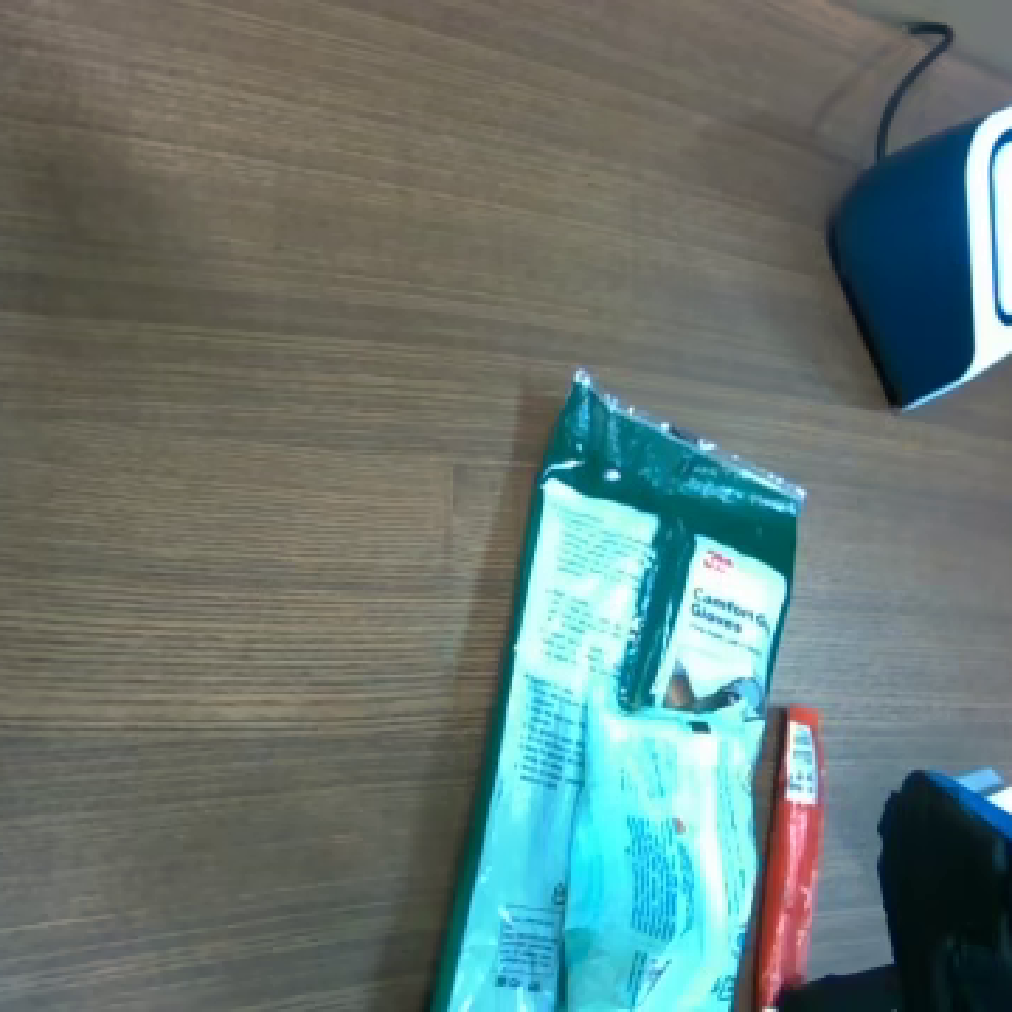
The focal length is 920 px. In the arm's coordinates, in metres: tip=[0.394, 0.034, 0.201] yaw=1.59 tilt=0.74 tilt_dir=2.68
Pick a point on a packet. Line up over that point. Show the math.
Packet: pixel (662, 529)
Where the gripper would land: (146, 724)
Error right in the picture ≈ 0.196 m
Error up in the picture ≈ 0.075 m
Picture right, in the arm's axes = (cos(yaw), sin(yaw)) = (cos(1.59), sin(1.59)) = (-0.019, 1.000)
Picture up, in the arm's axes = (-sin(yaw), cos(yaw)) = (-1.000, -0.019)
Move = error right × picture right + error up × picture up = 0.196 × (-0.019, 1.000) + 0.075 × (-1.000, -0.019) = (-0.079, 0.195) m
New position = tip + move = (0.394, 0.034) + (-0.079, 0.195) = (0.315, 0.229) m
Distance to move = √((-0.079)² + 0.195²) = 0.210 m
Lined up before moving (within 0.02 m)? 0.210 ≥ 0.02, so no
